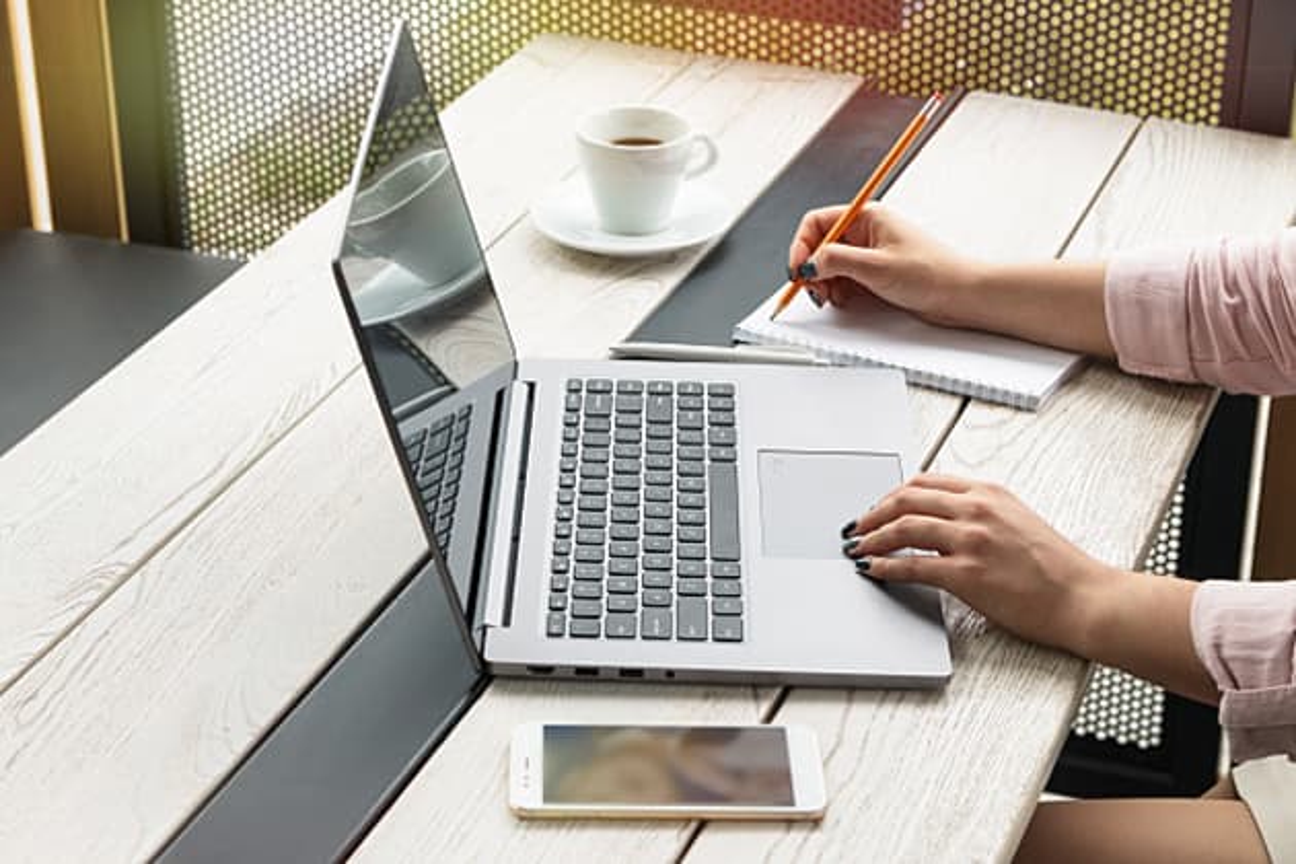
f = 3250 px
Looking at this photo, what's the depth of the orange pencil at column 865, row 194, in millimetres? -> 1961 millimetres
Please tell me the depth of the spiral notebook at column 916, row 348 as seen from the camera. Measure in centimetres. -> 191.5 centimetres
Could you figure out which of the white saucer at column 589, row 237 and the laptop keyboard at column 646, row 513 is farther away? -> The white saucer
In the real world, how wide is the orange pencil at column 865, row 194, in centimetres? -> 0.8 centimetres
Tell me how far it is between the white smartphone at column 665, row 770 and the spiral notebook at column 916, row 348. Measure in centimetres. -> 44.1 centimetres
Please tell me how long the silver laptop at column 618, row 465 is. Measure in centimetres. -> 39.1 centimetres
